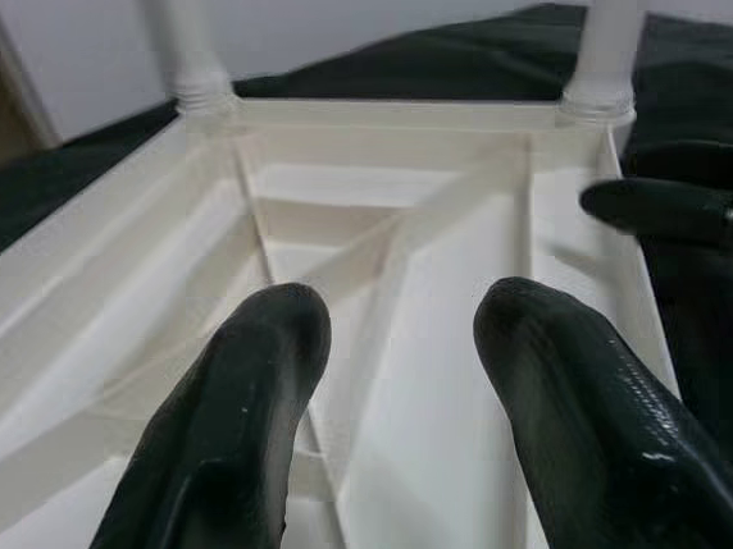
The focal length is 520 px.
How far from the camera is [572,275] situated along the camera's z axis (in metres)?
0.25

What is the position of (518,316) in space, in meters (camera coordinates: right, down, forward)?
(0.024, 0.007, 0.084)

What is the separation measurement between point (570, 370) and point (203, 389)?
0.05 metres

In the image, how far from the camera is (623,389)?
62 mm

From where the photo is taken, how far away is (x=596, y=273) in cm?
25.1

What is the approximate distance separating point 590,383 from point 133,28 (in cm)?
52.4

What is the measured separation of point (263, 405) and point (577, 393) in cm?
3.9

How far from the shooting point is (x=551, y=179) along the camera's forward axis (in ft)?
1.04

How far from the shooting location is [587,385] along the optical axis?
0.211ft

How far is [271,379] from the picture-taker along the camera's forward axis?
6.6cm

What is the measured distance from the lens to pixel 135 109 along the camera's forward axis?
49.2cm

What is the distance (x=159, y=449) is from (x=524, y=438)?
5.5 centimetres

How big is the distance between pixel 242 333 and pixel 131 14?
1.629ft

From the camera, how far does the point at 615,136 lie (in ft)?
1.09

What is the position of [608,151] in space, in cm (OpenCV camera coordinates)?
(14.3, -7.3, 30.8)

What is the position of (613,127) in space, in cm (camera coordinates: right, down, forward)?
(15.7, -9.4, 33.1)

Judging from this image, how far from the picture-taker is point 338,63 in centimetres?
55.8

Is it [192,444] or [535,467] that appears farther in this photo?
[535,467]

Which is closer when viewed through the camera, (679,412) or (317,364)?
(679,412)
